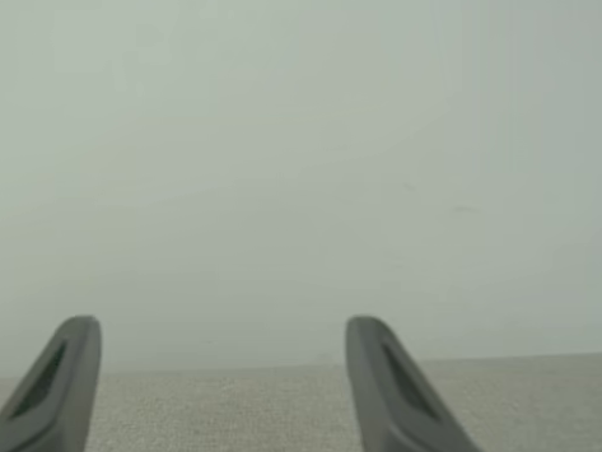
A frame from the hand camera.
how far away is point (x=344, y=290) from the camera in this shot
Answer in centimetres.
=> 66.8 cm
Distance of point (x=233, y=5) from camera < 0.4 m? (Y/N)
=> N
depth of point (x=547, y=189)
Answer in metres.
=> 0.646 m
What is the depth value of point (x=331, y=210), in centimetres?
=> 64.6 cm
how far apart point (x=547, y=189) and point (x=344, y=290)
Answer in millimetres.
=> 219 mm
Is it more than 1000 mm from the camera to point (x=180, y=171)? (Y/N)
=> N
